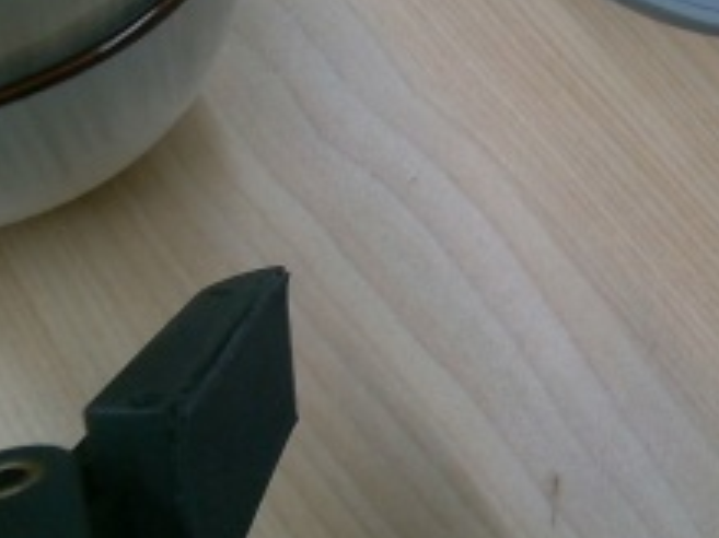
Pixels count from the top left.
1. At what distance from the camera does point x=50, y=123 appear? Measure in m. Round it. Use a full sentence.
The camera is separated from point x=50, y=123 by 0.10 m.
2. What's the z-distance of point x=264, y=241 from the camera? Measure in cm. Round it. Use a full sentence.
The distance between the lens and point x=264, y=241 is 16 cm.
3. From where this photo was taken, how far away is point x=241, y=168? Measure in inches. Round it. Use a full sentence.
The range from the camera to point x=241, y=168 is 7 in.
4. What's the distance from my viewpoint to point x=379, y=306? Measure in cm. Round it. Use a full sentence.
The estimated depth of point x=379, y=306 from the camera is 16 cm.
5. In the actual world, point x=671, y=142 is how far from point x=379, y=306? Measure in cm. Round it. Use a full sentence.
The actual distance between point x=671, y=142 and point x=379, y=306 is close to 9 cm.
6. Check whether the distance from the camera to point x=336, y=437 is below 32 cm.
yes
